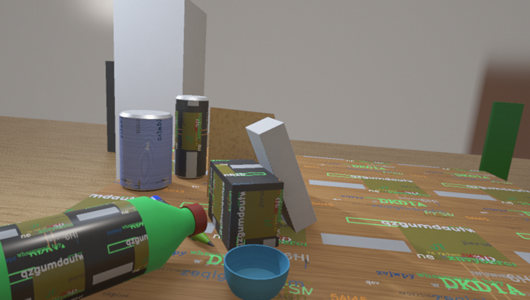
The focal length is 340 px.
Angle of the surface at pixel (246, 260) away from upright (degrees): 16
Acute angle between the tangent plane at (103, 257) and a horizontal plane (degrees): 75
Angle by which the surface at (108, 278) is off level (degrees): 71
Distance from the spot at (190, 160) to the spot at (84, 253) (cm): 32.2
